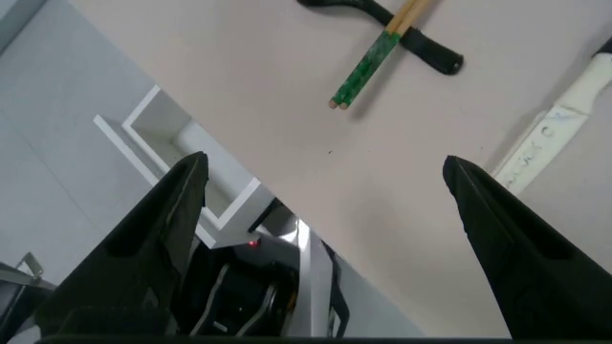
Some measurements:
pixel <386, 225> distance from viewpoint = 268 millimetres
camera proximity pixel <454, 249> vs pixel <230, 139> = Pixel <454, 249>
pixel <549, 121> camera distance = 262 millimetres
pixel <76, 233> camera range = 1271 millimetres
